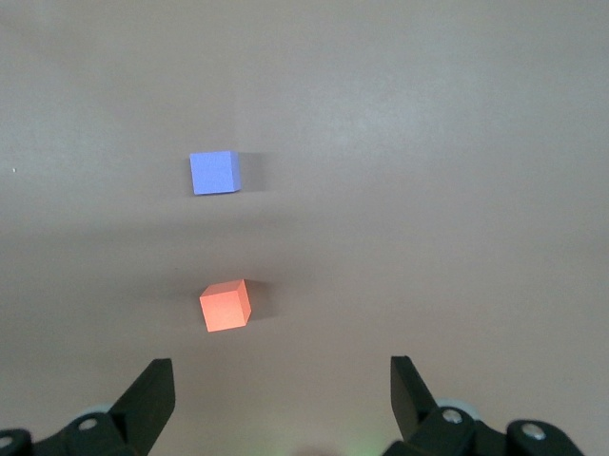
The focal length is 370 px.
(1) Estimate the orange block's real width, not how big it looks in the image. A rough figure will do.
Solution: 3in, roughly.
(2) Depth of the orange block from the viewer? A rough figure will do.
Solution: 23in.
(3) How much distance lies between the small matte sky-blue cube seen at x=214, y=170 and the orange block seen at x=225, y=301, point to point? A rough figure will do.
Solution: My estimate is 8in.
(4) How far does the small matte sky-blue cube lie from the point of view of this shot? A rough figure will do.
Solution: It's roughly 21in from the lens.
